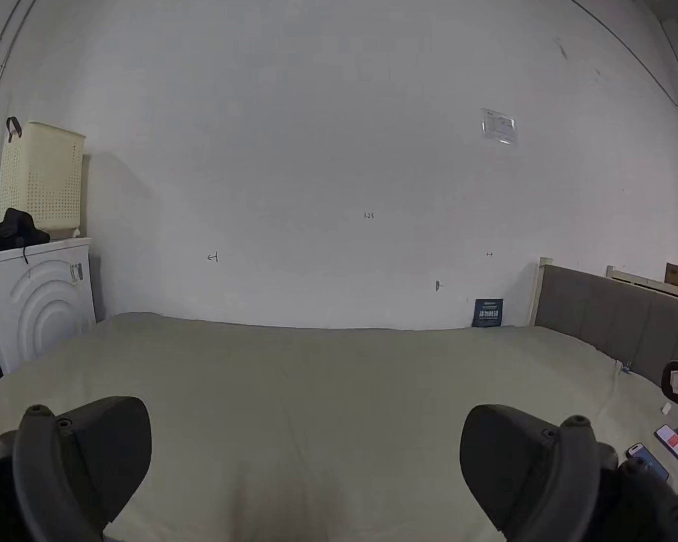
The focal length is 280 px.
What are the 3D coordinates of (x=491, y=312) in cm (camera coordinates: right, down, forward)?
(76.8, 20.3, 126.7)

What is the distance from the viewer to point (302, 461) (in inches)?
16.10

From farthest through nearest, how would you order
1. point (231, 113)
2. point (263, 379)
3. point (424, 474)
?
point (231, 113), point (263, 379), point (424, 474)

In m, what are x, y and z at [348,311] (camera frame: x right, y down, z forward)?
(0.040, 0.172, 1.179)

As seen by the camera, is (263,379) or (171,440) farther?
(263,379)

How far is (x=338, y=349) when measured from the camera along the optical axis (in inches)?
35.85

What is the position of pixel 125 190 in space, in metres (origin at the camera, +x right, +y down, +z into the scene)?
(-0.965, -0.379, 0.987)

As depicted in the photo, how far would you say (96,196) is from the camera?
3.172 feet

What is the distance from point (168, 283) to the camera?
107.8 cm

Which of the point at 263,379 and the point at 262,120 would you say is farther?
the point at 262,120

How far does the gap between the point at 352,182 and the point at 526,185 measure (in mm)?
929

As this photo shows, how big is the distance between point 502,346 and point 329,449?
0.837m

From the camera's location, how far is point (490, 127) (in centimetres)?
113.0

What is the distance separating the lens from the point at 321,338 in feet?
3.277

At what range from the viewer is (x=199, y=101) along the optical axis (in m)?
0.962

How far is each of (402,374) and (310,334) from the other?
408 millimetres

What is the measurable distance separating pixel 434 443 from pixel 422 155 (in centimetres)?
107.2

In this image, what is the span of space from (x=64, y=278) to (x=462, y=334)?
5.477 ft

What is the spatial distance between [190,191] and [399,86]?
3.364 feet

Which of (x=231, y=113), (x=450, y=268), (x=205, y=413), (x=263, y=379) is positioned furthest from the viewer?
(x=450, y=268)

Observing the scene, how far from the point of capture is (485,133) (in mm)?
1133

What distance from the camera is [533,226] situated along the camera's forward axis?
1235 millimetres

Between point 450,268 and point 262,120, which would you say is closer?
point 262,120
